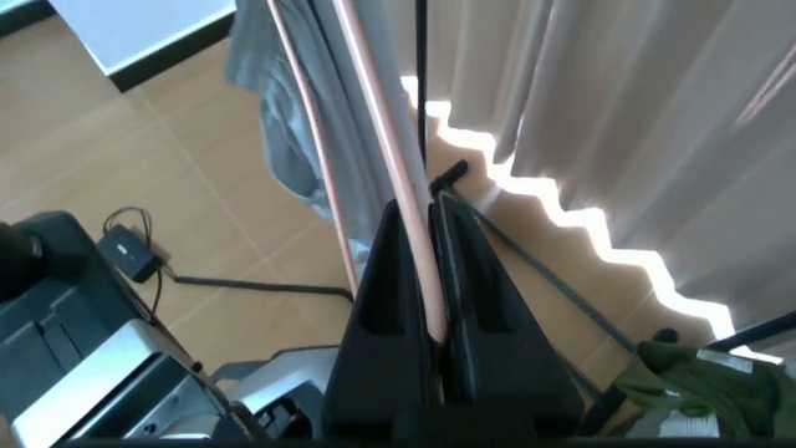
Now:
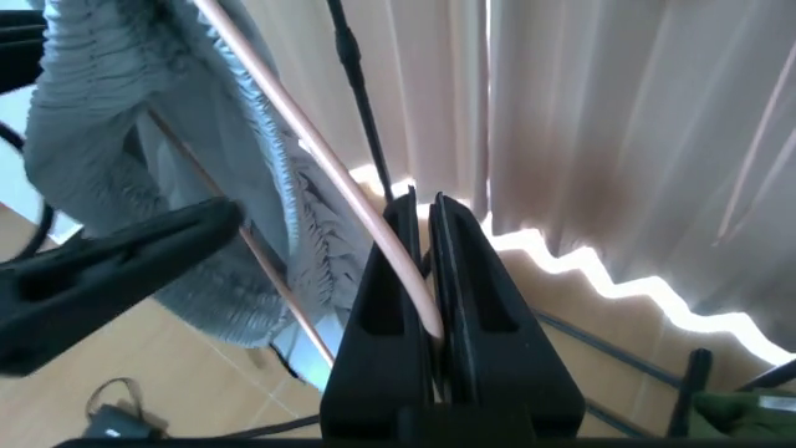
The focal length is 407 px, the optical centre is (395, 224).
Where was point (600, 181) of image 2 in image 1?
[631, 139]
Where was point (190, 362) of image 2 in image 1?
[202, 211]
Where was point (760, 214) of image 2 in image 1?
[776, 210]
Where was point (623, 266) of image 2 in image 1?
[626, 235]
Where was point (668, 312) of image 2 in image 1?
[655, 287]
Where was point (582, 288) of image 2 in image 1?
[582, 245]
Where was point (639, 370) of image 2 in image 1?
[605, 331]
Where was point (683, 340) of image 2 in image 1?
[658, 314]
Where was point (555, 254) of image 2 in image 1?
[565, 208]
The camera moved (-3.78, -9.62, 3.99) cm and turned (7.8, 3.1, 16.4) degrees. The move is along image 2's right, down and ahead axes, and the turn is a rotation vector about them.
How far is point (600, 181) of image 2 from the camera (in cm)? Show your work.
Same point in image 1: (631, 139)
Lens distortion: small
Corrected for the turn = (631, 139) rotated by (-7.8, -3.1, -16.4) degrees = (573, 140)
Disparity in y = 140 - 181 = -41 px
Pixels from centre = 140 - 224 = -84 px
Depth = (focal length * move down - pixels from centre * move ahead) / disparity = (407 * (-9.62) - (-84) * 3.99) / (-41) = (-3915.34 - (-335.16)) / (-41) = -3580.18 / (-41) = 87.3 cm
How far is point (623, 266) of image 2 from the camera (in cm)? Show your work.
Same point in image 1: (626, 235)
Lens distortion: small
Corrected for the turn = (626, 235) rotated by (-7.8, -3.1, -16.4) degrees = (600, 228)
Disparity in y = 228 - 266 = -38 px
Pixels from centre = 228 - 224 = 4 px
Depth = (focal length * move down - pixels from centre * move ahead) / disparity = (407 * (-9.62) - 4 * 3.99) / (-38) = (-3915.34 - 15.96) / (-38) = -3931.3 / (-38) = 103.5 cm
